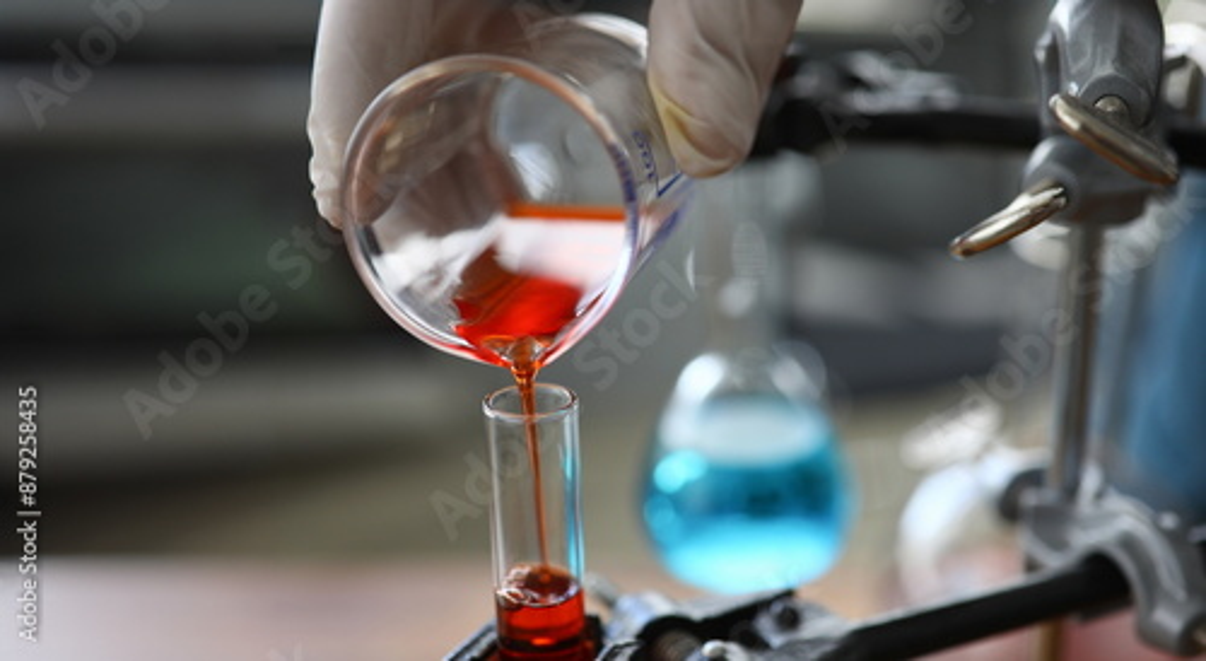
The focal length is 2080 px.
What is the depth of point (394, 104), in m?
0.437
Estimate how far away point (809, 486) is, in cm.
61.6
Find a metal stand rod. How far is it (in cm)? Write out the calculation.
Position in the image: (1076, 358)
Edge pixels: (1064, 500), (1086, 227)
Size in pixels = √((1086 − 1064)² + (500 − 227)²) = 274 px
Real size ≈ 7.0 cm
Distance from the camera = focal length × real size / size in pixels = 2080 × 7.0 / 274 = 53.1 cm
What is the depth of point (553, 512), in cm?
45.7
